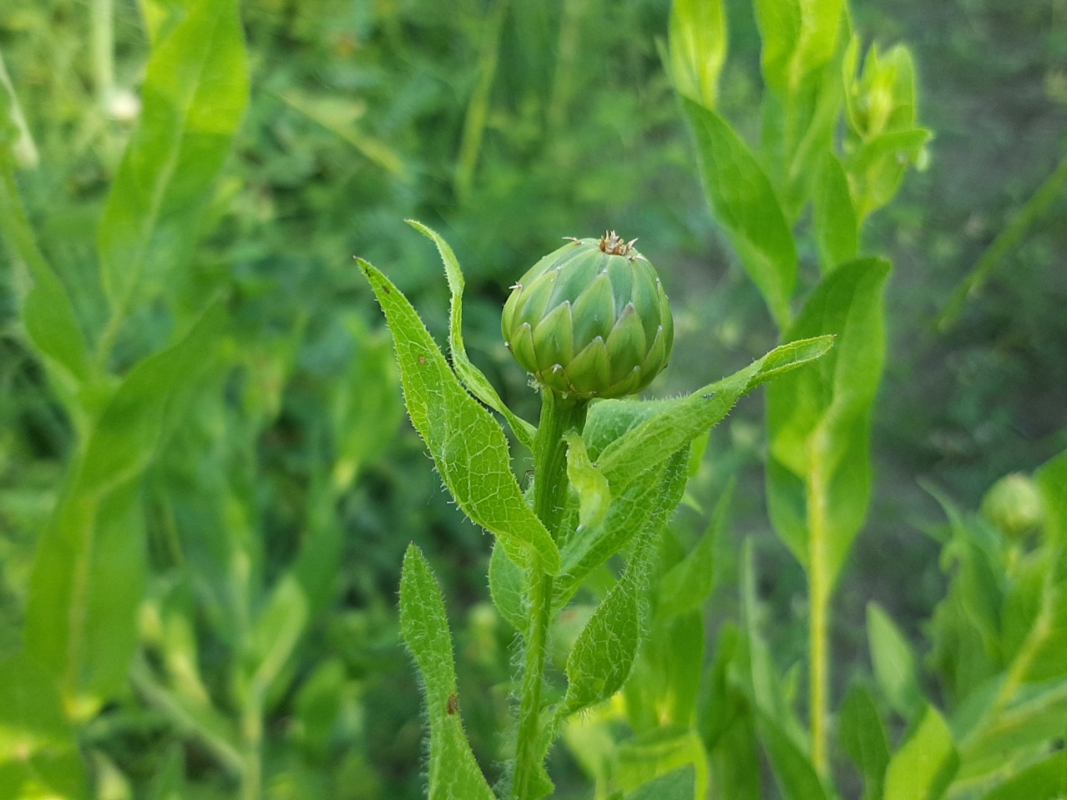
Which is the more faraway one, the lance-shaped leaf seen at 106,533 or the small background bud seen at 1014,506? the small background bud
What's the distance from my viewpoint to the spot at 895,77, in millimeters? 221 millimeters
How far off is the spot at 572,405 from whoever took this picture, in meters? 0.177 meters
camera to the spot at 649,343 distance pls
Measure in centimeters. 17.4 centimeters
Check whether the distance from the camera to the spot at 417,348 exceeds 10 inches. no
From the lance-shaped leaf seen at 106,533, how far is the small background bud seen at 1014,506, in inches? 7.4 inches
